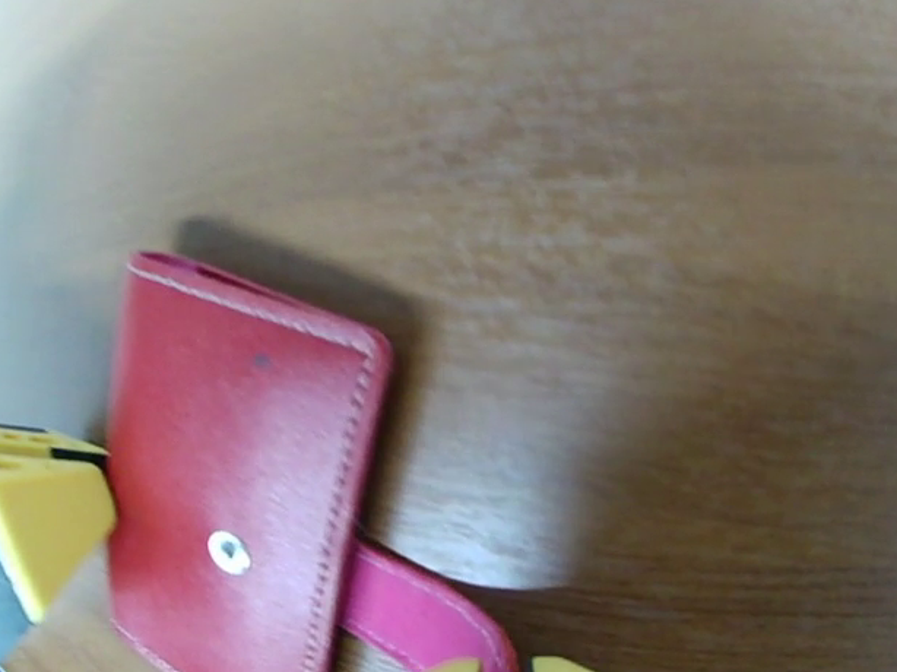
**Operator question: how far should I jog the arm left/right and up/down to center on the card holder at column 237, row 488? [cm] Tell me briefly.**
Slide 6.2 cm to the left and 0.8 cm up.

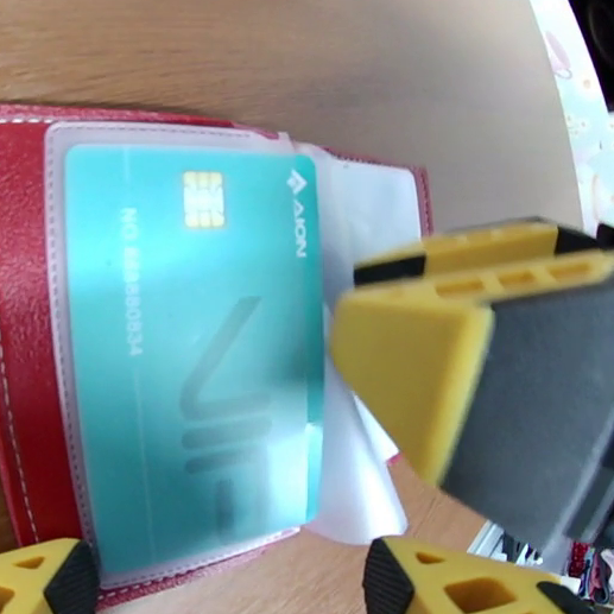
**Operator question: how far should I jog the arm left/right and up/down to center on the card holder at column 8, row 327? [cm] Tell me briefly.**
Slide 4.1 cm to the left and 4.4 cm up.

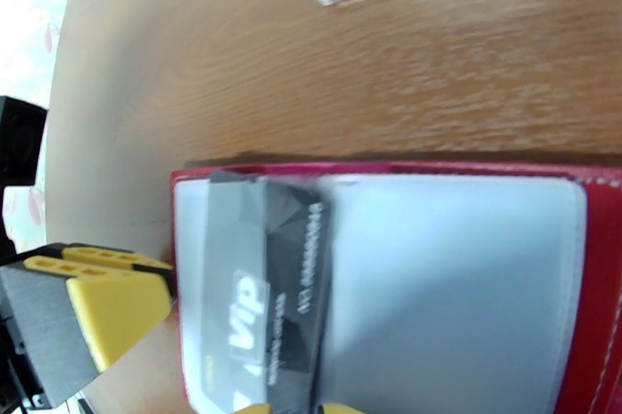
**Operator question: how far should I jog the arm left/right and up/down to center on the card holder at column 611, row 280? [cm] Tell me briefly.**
Slide 5.6 cm to the right and 4.8 cm up.

